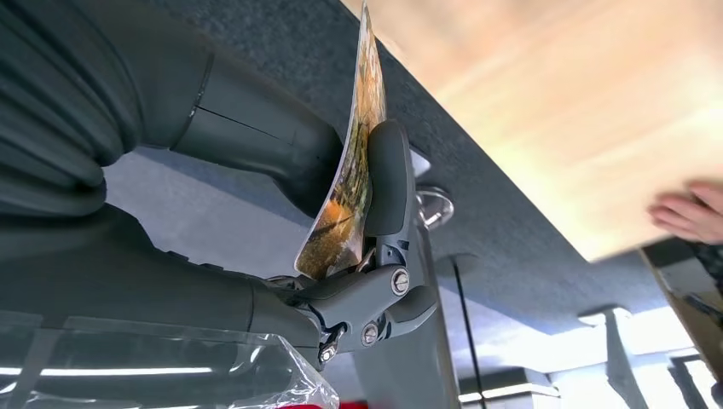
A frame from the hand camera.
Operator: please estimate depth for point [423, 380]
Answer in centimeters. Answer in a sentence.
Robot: Point [423, 380] is at a depth of 92.4 cm.
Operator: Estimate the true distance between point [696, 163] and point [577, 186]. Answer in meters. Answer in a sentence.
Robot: The distance from point [696, 163] to point [577, 186] is 0.100 m.
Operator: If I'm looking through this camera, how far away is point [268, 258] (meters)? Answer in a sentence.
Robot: In camera coordinates, point [268, 258] has a depth of 2.018 m.
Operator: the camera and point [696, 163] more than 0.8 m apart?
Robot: Nope
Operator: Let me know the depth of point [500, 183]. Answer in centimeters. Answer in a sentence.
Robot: In this image, the depth of point [500, 183] is roughly 159.3 cm.
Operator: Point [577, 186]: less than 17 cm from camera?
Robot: Nope
